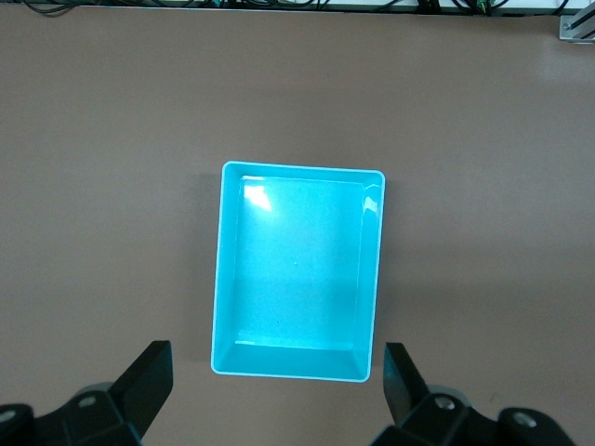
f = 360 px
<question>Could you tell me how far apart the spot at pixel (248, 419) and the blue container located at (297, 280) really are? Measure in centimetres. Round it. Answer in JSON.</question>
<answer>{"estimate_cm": 27}</answer>
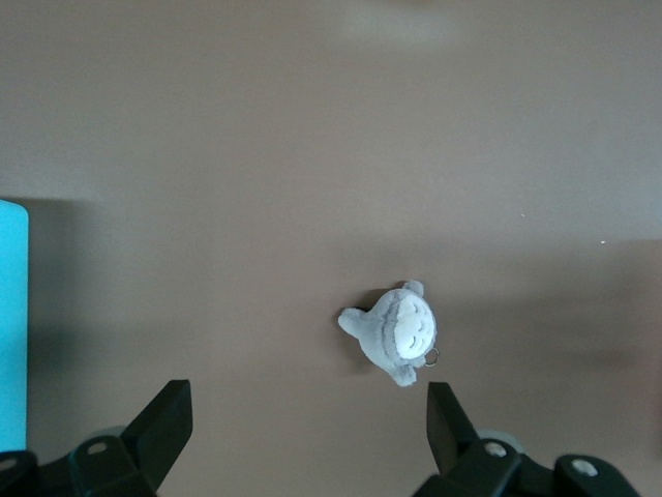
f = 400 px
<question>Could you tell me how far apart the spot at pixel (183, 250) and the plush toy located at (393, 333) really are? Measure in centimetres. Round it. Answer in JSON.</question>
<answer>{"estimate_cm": 24}</answer>
